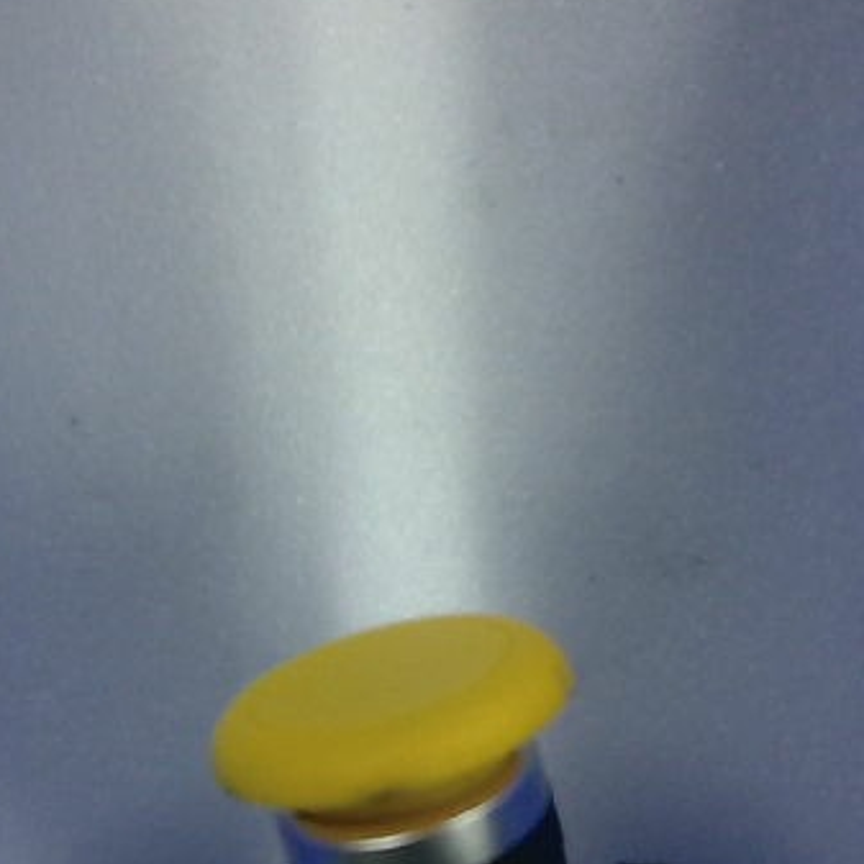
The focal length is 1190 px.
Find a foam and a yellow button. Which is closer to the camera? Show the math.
Foam: at (319, 270), depth ≈ 17.6 cm
Yellow button: at (388, 721), depth ≈ 13.5 cm
Comparison: 13.5 < 17.6
Closer: yellow button
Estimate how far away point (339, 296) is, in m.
0.18
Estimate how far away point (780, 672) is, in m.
0.18
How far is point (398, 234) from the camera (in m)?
0.17
